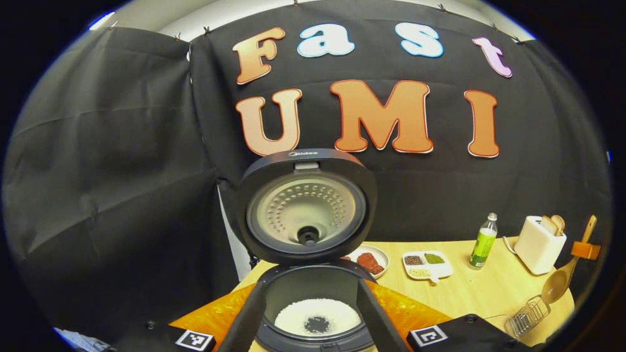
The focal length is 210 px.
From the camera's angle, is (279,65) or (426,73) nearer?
(426,73)

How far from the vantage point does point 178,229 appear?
70.6 centimetres

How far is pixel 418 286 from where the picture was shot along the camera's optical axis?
0.40m

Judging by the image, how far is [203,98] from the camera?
90.1cm

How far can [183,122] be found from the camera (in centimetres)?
81.7

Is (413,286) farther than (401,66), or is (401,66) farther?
(401,66)

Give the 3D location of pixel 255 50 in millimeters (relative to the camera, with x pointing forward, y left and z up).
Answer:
(774, 256, 694)

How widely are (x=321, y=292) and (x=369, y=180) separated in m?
0.29

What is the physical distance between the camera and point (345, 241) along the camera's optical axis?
35.6 centimetres

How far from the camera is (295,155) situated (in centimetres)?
26.9

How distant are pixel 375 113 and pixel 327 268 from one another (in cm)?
57.0

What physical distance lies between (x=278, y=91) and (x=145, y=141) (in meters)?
0.59

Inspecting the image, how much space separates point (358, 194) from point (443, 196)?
527 millimetres

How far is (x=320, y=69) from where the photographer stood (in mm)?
697

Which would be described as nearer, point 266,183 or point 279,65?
point 266,183

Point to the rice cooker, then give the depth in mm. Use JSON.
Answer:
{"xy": [314, 343], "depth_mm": 178}

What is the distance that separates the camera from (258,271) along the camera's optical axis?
574mm

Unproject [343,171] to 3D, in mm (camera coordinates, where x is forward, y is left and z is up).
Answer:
(274, -41, 7)

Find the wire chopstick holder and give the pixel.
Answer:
(526,316)
